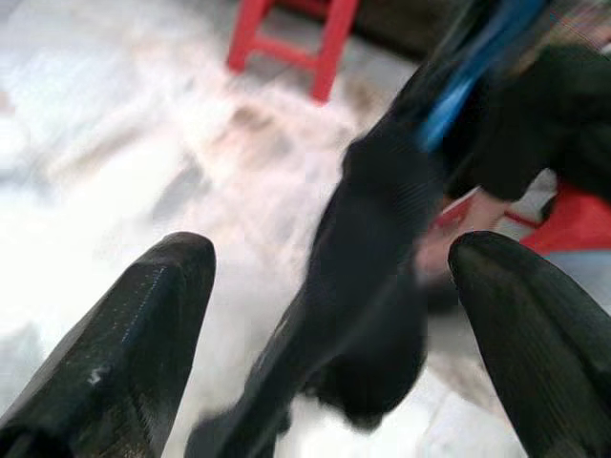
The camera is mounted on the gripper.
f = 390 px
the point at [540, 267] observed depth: 7.4 centimetres
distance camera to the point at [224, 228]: 92.1 centimetres
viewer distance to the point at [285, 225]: 98.3 centimetres
